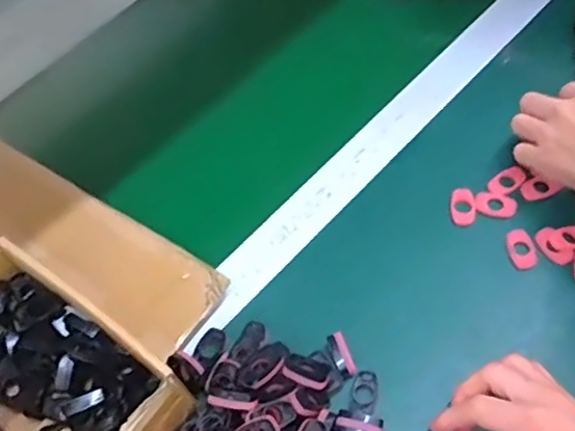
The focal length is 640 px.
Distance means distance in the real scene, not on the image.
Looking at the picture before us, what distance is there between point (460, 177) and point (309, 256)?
0.470ft

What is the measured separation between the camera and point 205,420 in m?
0.426

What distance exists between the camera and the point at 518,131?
50.3 cm

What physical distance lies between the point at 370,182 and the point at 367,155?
35 mm

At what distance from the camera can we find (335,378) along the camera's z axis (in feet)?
1.472

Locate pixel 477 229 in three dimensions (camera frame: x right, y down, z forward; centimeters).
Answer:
(15.3, 1.1, 50.0)

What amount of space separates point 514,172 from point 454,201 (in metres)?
0.058

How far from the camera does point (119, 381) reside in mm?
438

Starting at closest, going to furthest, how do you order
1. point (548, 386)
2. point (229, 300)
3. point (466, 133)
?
point (548, 386)
point (229, 300)
point (466, 133)

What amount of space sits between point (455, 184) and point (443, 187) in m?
0.012

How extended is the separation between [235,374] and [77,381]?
0.114 m

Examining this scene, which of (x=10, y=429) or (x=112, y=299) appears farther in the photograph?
(x=112, y=299)

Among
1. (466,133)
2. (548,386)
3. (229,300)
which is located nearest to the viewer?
(548,386)

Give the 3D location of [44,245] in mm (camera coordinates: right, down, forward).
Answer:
(-192, 26, 528)

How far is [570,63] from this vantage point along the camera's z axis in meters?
0.570

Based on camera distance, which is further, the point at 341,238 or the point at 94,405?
the point at 341,238

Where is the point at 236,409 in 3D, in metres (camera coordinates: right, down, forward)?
(-0.033, 0.128, 0.413)

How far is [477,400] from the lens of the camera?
0.381 m

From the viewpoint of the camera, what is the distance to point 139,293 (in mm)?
500

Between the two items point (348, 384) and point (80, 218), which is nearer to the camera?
point (348, 384)

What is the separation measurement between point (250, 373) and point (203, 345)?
0.169ft

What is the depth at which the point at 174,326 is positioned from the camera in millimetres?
481

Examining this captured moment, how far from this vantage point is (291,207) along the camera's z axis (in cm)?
55.2
